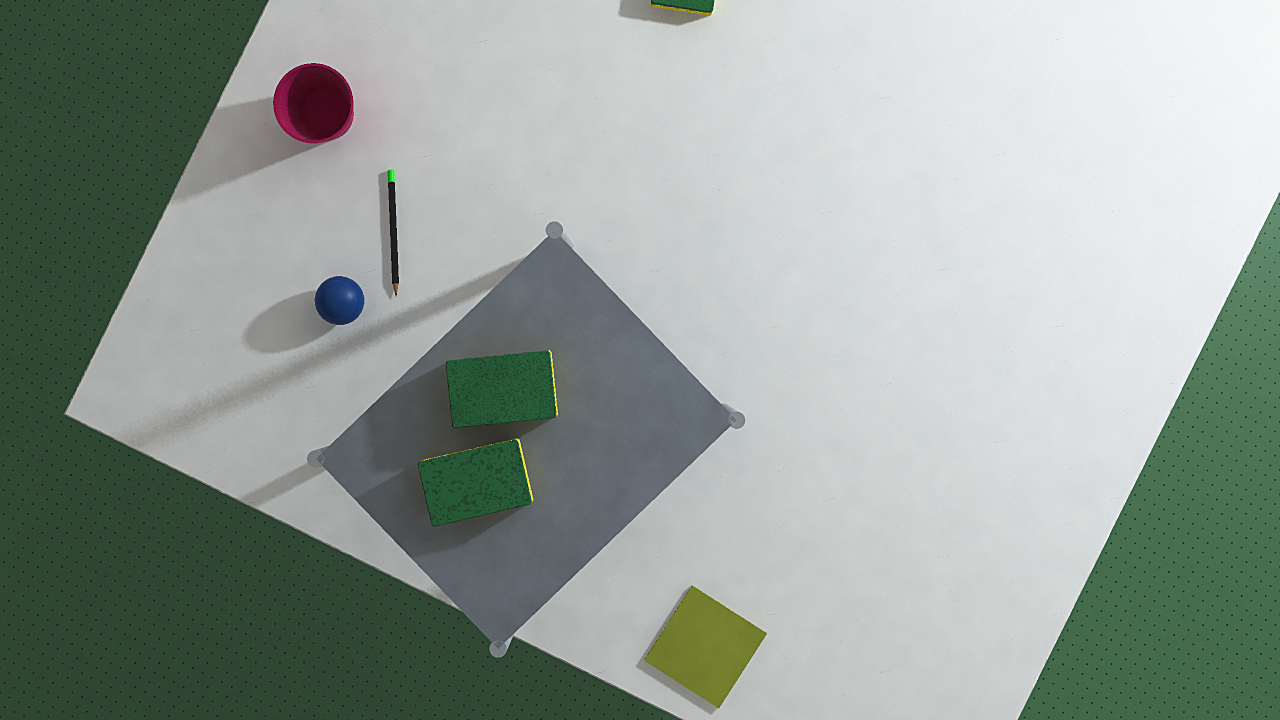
Taking depth into account, the sponge at column 475, row 482 and the cup at column 314, row 103 are two feet apart.
Between the pencil at column 393, row 229 and the sponge at column 475, row 482, the lens is nearest to the sponge.
The cup at column 314, row 103 appears at a camera distance of seven feet.
The ball at column 339, row 300 appears at a camera distance of seven feet.
Measured from the camera, pixel column 777, row 176 is seven feet away.
The camera is separated from pixel column 322, row 131 by seven feet.
Relative to the camera, pixel column 609, row 391 sits at a depth of six feet.
